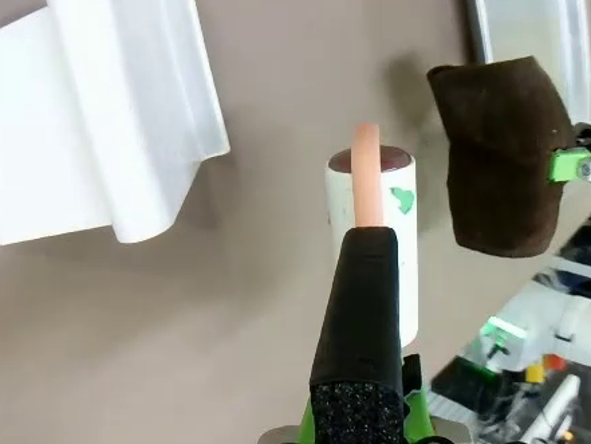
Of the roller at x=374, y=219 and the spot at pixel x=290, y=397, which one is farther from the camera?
spot at pixel x=290, y=397

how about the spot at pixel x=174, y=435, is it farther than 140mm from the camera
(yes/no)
yes

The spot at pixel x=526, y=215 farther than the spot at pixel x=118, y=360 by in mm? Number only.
64

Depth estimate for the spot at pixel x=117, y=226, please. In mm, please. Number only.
194

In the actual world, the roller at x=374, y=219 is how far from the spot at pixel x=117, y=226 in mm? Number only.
105

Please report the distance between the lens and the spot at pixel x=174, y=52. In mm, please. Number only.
251

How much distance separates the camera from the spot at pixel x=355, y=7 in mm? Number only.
349

